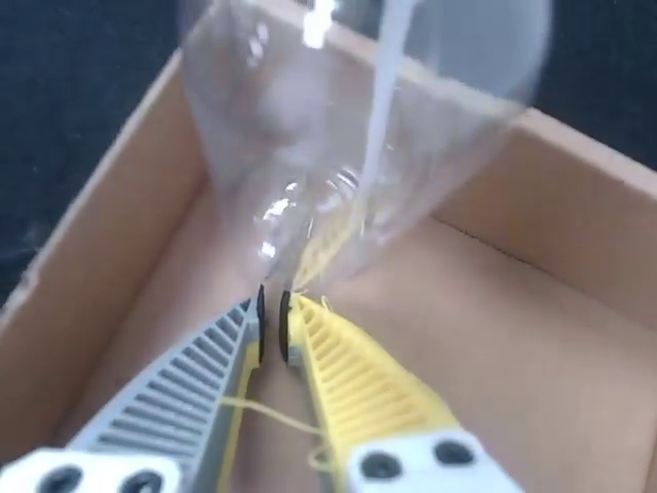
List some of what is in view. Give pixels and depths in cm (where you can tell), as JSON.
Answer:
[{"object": "clear bottle", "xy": [359, 135]}, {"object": "cardboard box", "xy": [534, 309], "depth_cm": 17.4}]

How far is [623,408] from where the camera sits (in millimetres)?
163

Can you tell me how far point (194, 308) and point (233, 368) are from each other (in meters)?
0.069

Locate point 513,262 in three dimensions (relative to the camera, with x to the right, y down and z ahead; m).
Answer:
(0.072, 0.007, 0.179)

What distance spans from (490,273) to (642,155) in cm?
10.0

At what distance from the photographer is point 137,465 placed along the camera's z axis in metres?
0.073

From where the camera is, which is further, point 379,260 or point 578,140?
point 379,260

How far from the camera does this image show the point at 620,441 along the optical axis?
15.9 centimetres

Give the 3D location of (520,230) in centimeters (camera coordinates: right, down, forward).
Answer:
(6.7, -0.5, 16.1)

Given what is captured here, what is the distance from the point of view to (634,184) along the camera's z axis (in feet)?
0.388

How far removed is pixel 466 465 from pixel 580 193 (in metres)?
0.088

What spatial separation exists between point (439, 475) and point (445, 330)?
100 millimetres

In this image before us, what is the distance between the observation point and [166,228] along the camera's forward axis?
16.7 cm

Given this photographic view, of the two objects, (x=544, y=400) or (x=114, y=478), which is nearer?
(x=114, y=478)

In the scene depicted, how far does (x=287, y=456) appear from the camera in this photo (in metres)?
0.153

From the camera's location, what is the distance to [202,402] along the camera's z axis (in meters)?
0.092

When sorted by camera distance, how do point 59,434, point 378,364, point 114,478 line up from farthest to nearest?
point 59,434 → point 378,364 → point 114,478

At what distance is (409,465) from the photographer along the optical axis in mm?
74
